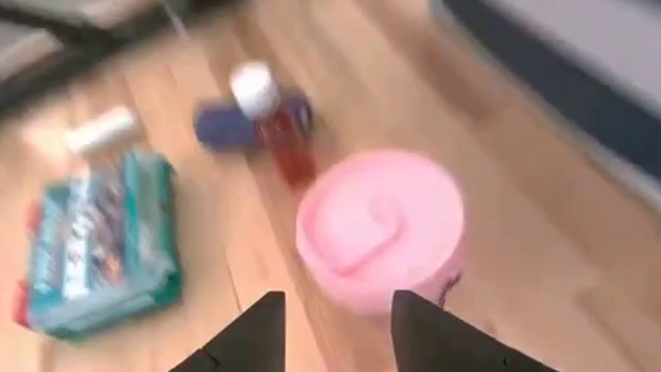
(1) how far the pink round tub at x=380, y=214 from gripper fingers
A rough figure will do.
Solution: The gap is 6 in.
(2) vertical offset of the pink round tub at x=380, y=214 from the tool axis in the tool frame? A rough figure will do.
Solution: You'd move 1 in down.
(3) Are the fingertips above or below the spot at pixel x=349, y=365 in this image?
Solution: The fingertips appear above the spot at pixel x=349, y=365 in the image.
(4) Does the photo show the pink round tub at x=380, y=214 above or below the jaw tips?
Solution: In the photo, the pink round tub at x=380, y=214 is above the jaw tips.
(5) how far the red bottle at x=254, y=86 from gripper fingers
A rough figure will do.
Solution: The gap is 9 in.
